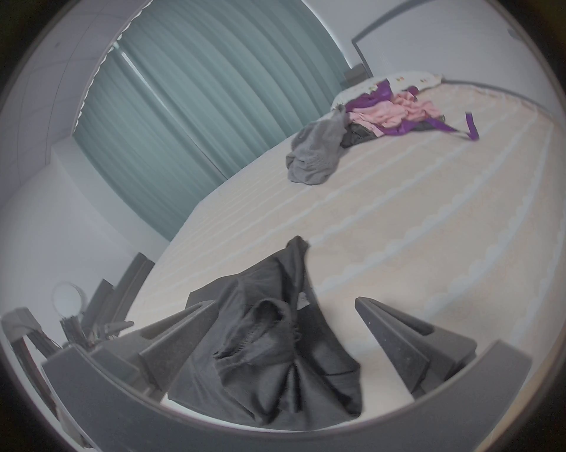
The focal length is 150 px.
Question: Looking at this photo, is the spot at pixel (164,123) or the spot at pixel (295,304) farther from where the picture was taken?
Answer: the spot at pixel (164,123)

Question: Which one is less deep in the scene, the spot at pixel (215,247) or the spot at pixel (382,248)?
Answer: the spot at pixel (382,248)

Question: When you look at this picture and think about how far things are from the camera, which would you say is nearer, the spot at pixel (265,129) or the spot at pixel (390,322)?
Answer: the spot at pixel (390,322)

Question: Compute the depth of the spot at pixel (278,128) in camera coordinates. Measure in inches. Roughly is fine.
Answer: 52 inches

Question: Based on this photo, what's the distance between the spot at pixel (295,304) and the spot at pixel (390,322) (inches)? Roughly is fine.
Answer: 5 inches

